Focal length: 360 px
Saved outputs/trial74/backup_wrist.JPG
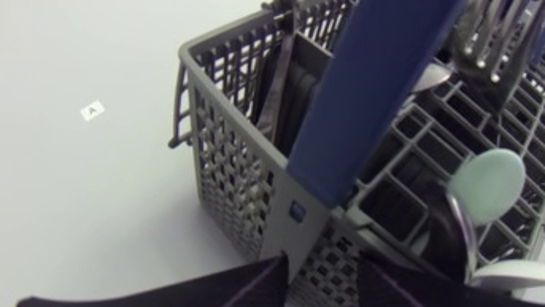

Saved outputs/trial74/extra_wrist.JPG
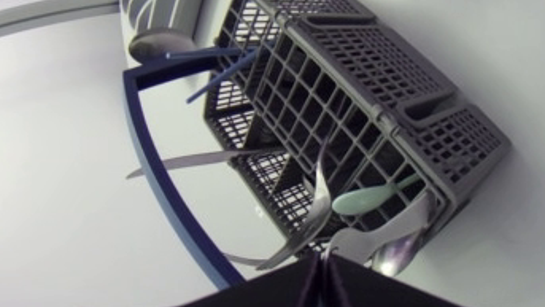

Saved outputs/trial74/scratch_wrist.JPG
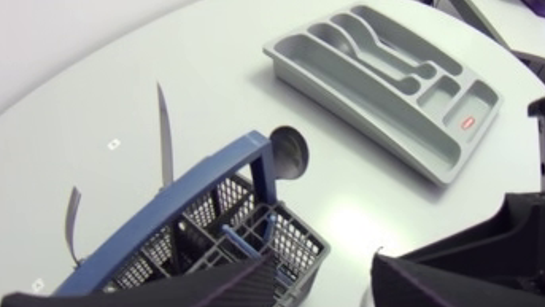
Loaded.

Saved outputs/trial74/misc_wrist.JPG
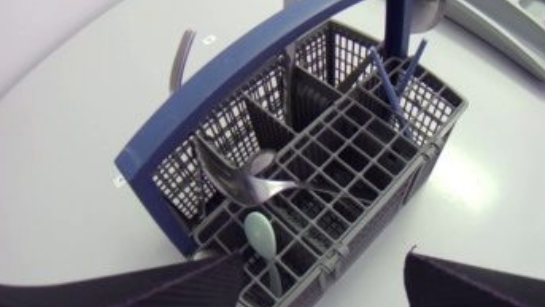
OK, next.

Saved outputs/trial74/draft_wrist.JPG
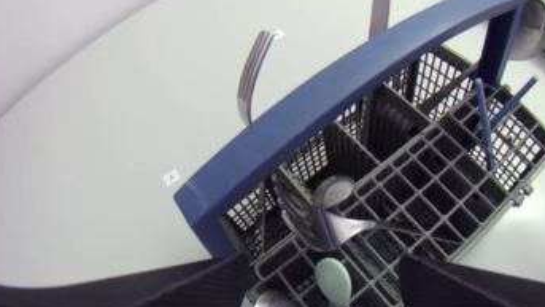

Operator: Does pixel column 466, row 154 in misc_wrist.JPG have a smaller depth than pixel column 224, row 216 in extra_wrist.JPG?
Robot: Yes
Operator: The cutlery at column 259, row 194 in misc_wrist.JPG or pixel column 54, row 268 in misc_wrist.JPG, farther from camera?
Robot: Pixel column 54, row 268 in misc_wrist.JPG
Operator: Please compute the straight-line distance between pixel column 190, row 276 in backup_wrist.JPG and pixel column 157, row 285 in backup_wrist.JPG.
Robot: 2.0 centimeters
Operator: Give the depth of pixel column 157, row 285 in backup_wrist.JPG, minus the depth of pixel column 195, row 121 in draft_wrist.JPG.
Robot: -23.2 centimeters
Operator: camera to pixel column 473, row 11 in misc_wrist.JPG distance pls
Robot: 40.3 centimeters
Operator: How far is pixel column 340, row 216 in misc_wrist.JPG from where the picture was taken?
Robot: 21.6 centimeters
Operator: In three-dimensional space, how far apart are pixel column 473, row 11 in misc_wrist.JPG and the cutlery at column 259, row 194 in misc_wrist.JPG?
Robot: 39.8 centimeters
